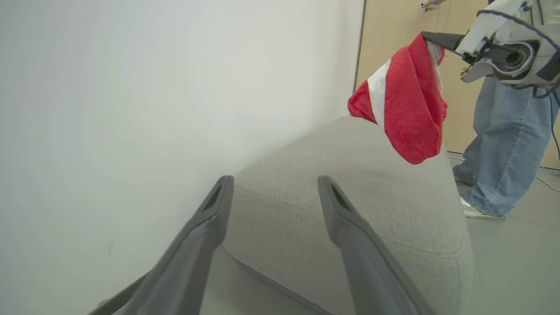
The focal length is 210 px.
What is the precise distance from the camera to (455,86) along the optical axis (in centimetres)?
139.1

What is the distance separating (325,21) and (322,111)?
508 millimetres

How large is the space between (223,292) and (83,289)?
36.0 centimetres

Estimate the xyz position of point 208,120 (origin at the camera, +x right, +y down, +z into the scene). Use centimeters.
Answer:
(-23.6, -15.4, 70.1)

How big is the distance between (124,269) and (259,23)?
3.024 feet

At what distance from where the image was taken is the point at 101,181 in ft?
1.62

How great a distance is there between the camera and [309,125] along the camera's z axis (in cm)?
128.9

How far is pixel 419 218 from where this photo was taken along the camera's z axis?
392mm

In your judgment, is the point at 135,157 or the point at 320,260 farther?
the point at 135,157

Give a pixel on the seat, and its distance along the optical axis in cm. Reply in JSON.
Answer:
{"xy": [402, 204], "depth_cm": 41.9}

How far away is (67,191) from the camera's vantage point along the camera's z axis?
44.4 centimetres

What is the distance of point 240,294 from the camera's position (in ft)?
2.10

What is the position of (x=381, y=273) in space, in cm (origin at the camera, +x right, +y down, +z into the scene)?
(2.7, 2.8, 5.5)

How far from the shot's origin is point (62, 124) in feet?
1.35

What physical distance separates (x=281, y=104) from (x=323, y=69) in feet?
1.52

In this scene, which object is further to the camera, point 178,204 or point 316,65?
point 316,65

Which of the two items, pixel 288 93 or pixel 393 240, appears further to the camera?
pixel 288 93

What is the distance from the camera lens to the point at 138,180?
56.8cm
